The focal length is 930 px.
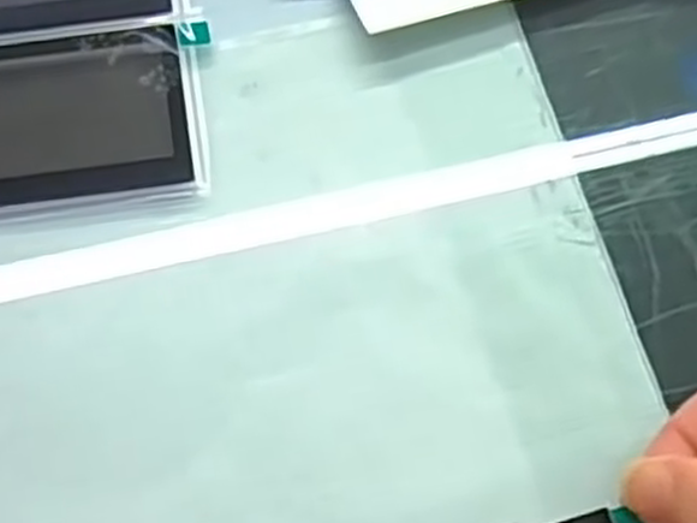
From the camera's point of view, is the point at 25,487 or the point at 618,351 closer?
the point at 25,487

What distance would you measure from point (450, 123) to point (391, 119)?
0.70 inches

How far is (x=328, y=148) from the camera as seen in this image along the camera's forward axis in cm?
28.2

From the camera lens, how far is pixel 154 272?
256 millimetres

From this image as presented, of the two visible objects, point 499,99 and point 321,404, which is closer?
point 321,404

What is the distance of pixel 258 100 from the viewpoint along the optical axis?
11.19 inches

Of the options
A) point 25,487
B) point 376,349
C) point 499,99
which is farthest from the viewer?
point 499,99

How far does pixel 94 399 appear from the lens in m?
0.25

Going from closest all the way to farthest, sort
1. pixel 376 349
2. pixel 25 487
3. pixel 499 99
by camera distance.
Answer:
pixel 25 487 → pixel 376 349 → pixel 499 99

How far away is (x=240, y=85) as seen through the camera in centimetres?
28.4

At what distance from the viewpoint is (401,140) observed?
285 millimetres

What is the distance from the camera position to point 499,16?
300 mm

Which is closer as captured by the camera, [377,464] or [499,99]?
[377,464]

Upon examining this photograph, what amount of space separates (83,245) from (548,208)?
13.7cm

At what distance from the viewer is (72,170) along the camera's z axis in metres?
0.27

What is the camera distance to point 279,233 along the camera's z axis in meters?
0.27

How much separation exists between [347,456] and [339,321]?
1.46 inches

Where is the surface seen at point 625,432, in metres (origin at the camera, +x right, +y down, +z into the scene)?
(0.073, 0.046, 0.263)

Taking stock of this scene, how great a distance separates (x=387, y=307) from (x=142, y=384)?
0.07 metres

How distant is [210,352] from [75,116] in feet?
0.27

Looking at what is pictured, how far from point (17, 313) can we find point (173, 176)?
0.198 feet

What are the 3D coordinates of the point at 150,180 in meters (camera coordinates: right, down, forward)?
(-0.059, -0.024, 0.270)

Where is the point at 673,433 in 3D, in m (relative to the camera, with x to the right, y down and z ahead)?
(0.080, 0.043, 0.245)
